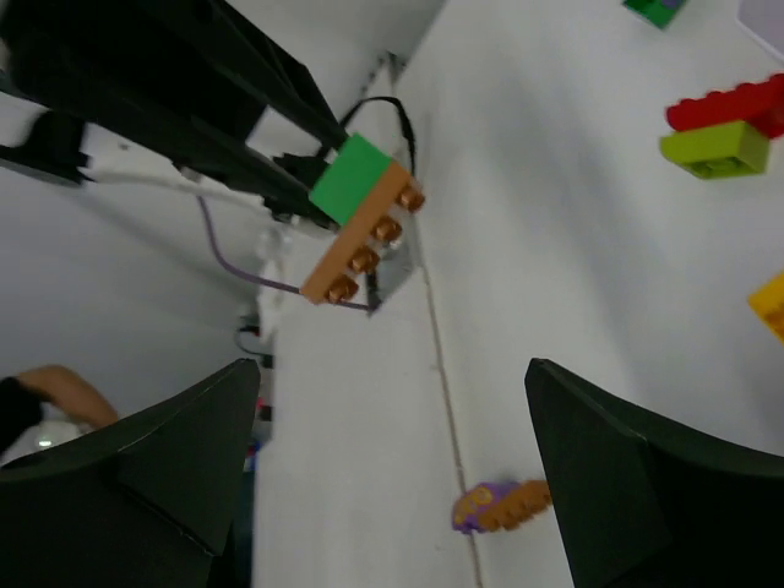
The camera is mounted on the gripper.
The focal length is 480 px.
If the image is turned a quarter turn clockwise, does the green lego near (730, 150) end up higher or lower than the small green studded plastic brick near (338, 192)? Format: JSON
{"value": "lower"}
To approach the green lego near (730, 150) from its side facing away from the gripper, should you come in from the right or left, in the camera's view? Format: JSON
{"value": "right"}
